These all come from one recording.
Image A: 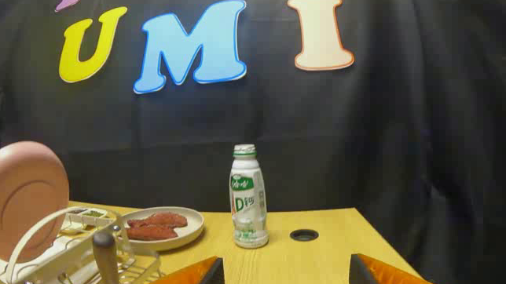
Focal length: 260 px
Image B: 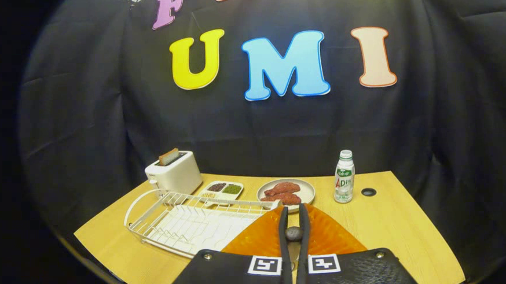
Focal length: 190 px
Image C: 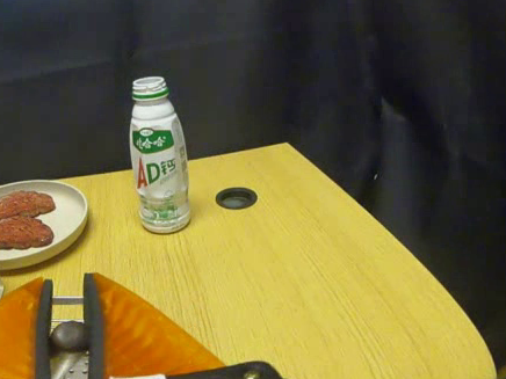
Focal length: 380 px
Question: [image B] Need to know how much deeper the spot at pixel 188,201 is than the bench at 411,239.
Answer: Just about 15.3 in.

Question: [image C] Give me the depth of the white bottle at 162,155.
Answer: It's about 15.1 in away.

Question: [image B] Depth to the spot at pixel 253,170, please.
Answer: 33.9 in.

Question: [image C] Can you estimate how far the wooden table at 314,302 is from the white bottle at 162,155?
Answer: Best guess: 9.0 in.

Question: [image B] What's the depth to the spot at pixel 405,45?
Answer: 19.1 in or so.

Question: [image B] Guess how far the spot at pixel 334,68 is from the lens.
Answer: 24.5 in.

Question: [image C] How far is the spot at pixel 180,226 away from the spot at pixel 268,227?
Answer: Best guess: 4.1 in.

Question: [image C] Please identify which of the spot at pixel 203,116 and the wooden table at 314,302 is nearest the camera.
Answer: The wooden table at 314,302 is nearer.

